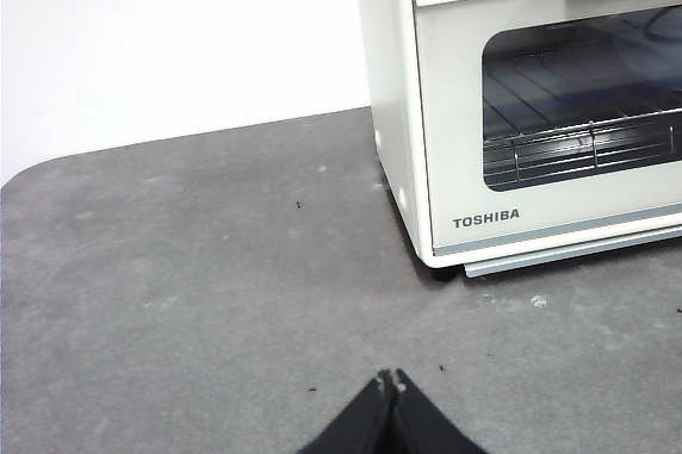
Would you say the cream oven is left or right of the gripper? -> Right
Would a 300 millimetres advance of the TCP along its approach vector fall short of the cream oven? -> Nope
